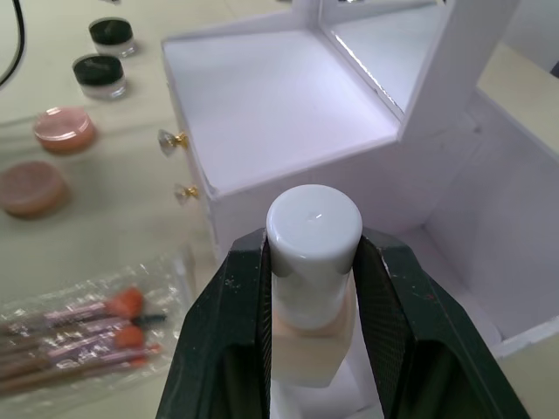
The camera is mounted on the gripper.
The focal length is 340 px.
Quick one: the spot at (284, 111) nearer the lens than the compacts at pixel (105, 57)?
yes
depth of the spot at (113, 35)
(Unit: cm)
The camera is 45.4 centimeters from the spot at (113, 35).
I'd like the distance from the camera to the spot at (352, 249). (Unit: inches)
The camera is 3.4 inches from the spot at (352, 249).
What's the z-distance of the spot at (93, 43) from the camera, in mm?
About 475 millimeters from the camera.
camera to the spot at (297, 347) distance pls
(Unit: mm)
Roughly 115 millimeters.
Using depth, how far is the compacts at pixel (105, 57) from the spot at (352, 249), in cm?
About 44.3 centimeters apart.
